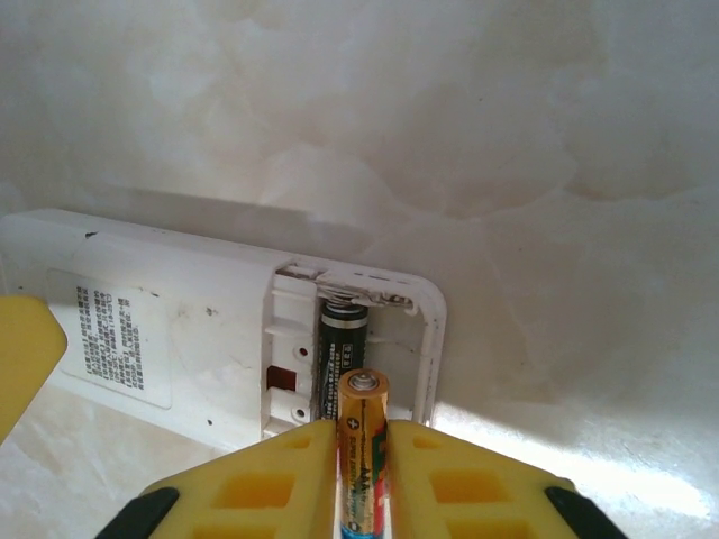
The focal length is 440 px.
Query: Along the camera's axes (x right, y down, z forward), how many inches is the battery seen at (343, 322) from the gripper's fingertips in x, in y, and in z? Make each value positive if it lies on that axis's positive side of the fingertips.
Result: -0.2, -1.0, 0.0
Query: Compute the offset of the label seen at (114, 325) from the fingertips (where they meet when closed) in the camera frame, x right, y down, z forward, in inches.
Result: -2.5, -0.9, 0.7
